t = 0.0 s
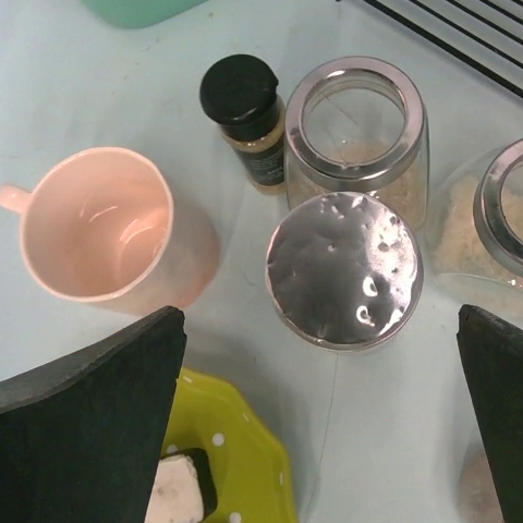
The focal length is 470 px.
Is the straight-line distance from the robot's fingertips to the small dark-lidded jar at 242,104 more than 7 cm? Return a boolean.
True
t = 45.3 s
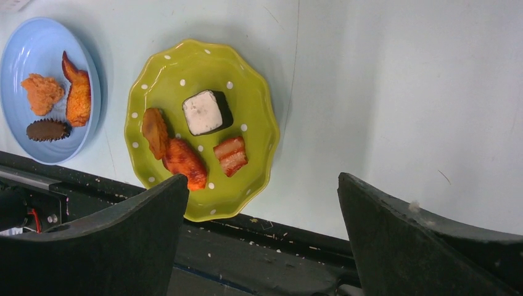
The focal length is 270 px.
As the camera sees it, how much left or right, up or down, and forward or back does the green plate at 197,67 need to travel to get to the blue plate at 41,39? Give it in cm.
Left by 24 cm; up by 7 cm; forward by 8 cm
